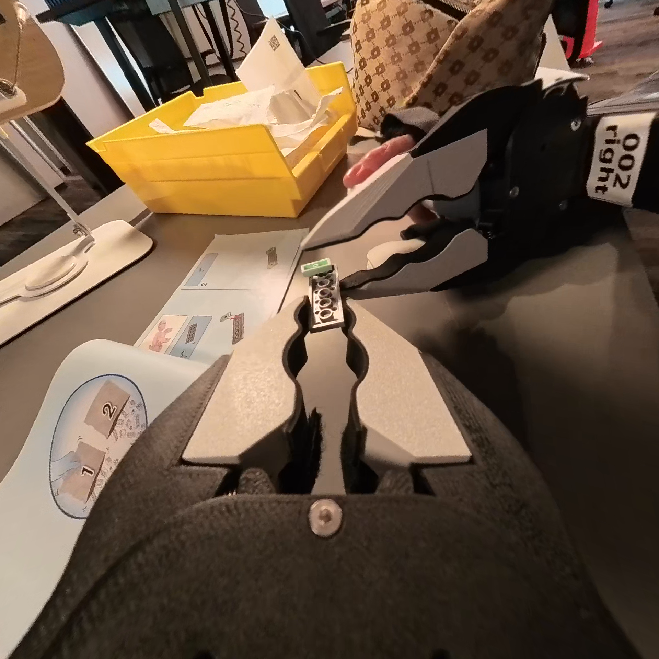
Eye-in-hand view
Which of the spot at pixel (103, 149) or the spot at pixel (60, 54) is the shorter distance from the camera?
=> The spot at pixel (103, 149).
Which of the spot at pixel (384, 26) or the spot at pixel (216, 586) is the shorter distance from the camera?
=> The spot at pixel (216, 586).
Which of the spot at pixel (100, 366) or the spot at pixel (400, 448) is the shorter distance from the camera?
=> The spot at pixel (400, 448).
Tell me if the spot at pixel (261, 436) is nearer to the camera than 4 centimetres.
=> No.
How far apart are the spot at pixel (100, 366) and the spot at pixel (216, 586) in real space, point to point? Don't use digits.
=> Twenty-one centimetres.
